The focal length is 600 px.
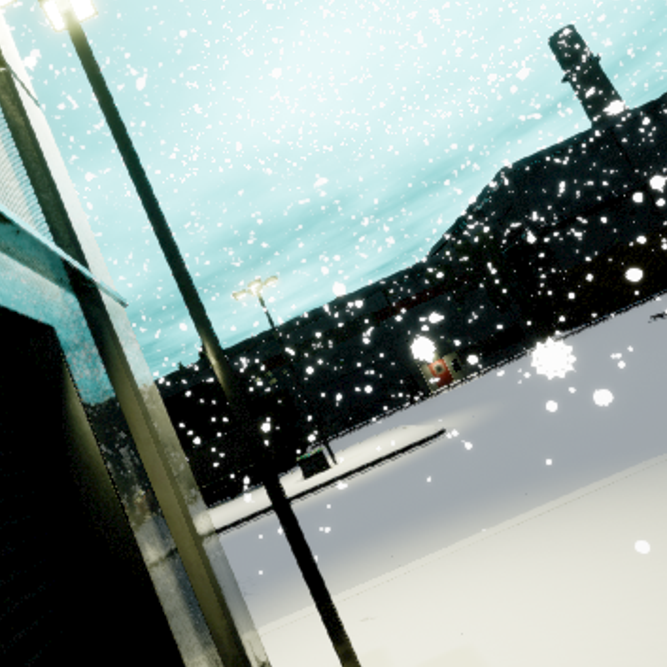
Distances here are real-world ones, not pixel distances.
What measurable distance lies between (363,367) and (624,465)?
4318cm

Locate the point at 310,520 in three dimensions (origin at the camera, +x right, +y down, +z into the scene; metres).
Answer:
(-0.90, 6.07, 19.81)

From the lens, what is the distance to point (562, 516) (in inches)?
396

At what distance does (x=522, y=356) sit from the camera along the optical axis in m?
54.0

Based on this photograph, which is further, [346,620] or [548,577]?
[346,620]

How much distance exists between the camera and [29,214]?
488 centimetres

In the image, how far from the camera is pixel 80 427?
4140 millimetres

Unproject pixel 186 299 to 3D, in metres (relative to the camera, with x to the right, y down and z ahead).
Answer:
(-1.75, -0.40, 6.83)

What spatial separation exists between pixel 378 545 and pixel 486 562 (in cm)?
467

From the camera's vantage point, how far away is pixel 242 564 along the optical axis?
17.4m

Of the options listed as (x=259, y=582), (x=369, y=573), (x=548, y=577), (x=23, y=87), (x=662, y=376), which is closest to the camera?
(x=23, y=87)

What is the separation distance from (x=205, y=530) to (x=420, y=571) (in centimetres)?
552

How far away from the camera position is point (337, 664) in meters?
7.75

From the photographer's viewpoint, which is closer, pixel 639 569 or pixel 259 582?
pixel 639 569

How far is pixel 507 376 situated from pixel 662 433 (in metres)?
28.6

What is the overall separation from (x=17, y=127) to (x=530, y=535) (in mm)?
8893

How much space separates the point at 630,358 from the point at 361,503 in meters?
13.8

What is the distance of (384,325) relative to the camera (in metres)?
55.8

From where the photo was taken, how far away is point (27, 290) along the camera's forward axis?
13.1ft

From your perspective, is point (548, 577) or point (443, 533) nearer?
point (548, 577)

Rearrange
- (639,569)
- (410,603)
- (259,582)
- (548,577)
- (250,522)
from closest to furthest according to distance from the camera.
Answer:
(639,569)
(548,577)
(410,603)
(259,582)
(250,522)

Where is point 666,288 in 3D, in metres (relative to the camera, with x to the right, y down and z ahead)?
(28.14, -3.98, 58.87)

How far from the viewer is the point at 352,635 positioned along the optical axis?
8.48 metres
